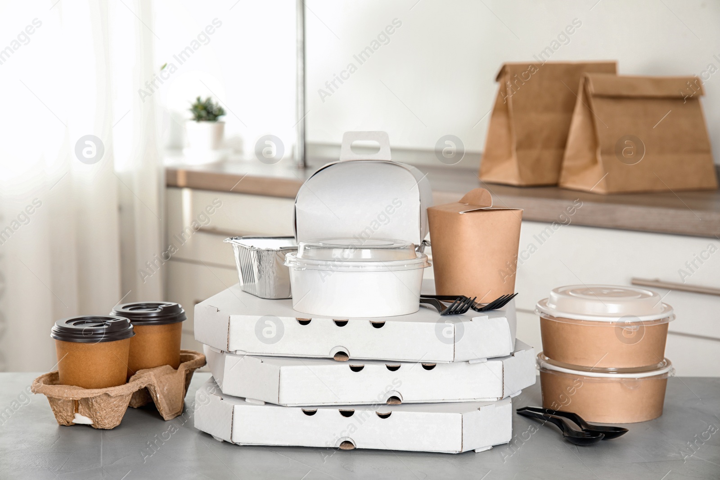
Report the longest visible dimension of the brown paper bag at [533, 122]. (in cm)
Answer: About 28.5 cm
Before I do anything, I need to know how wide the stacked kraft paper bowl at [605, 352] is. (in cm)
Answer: About 17.0 cm
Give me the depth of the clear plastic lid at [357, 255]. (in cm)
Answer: About 111.9 cm
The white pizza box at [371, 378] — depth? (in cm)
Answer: About 111.3 cm
